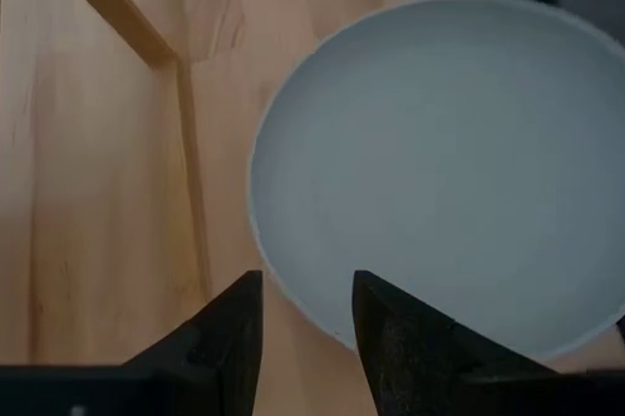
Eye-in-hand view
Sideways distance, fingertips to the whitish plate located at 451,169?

Right by 8.5 cm.

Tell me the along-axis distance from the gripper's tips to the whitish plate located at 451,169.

12.5 cm.

